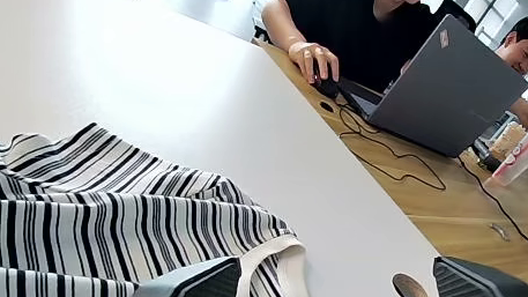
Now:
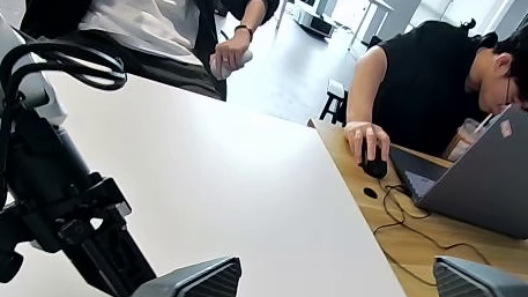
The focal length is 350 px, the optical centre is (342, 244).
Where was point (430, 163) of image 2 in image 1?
[369, 92]
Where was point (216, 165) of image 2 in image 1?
[180, 60]
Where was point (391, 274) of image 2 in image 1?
[363, 167]
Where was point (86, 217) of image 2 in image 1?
moved
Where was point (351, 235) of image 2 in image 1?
[322, 135]
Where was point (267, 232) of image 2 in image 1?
[250, 121]
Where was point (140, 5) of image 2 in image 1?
out of view
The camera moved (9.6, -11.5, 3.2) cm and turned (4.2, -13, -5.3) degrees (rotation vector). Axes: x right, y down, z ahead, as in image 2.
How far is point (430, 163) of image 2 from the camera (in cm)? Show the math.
Match in image 1: (369, 92)
Lens distortion: small
Without the rotation = (369, 92) rotated by (-4.2, 13, 5.3) degrees = (463, 122)
Disparity in y = 122 - 163 = -41 px
Pixels from centre = 122 - 244 = -122 px
Depth = (focal length * move down - pixels from centre * move ahead) / disparity = (350 * (-11.5) - (-122) * 3.2) / (-41) = (-4025 - (-390.4)) / (-41) = -3634.6 / (-41) = 88.6 cm
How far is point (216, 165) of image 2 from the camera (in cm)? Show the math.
Match in image 1: (180, 60)
Lens distortion: small
Without the rotation = (180, 60) rotated by (-4.2, 13, 5.3) degrees = (287, 93)
Disparity in y = 93 - 165 = -72 px
Pixels from centre = 93 - 244 = -151 px
Depth = (focal length * move down - pixels from centre * move ahead) / disparity = (350 * (-11.5) - (-151) * 3.2) / (-72) = (-4025 - (-483.2)) / (-72) = -3541.8 / (-72) = 49.2 cm
